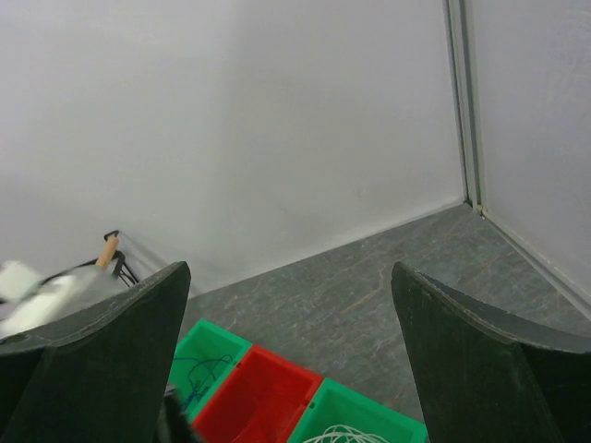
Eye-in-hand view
depth of pixel <132, 193> = 642 mm
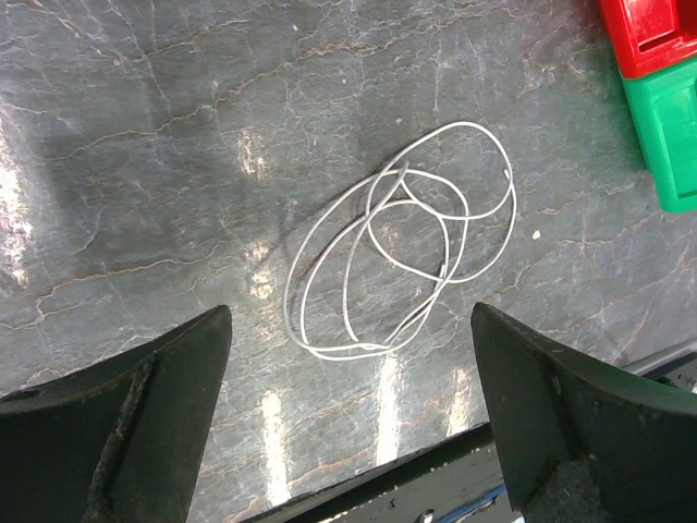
depth of pixel <207, 487> = 221 mm
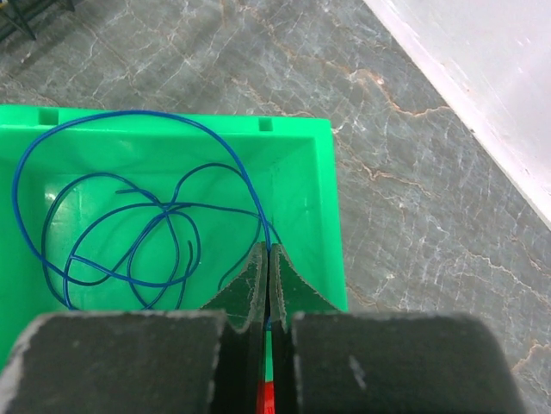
depth of pixel <112, 266> = 200 mm
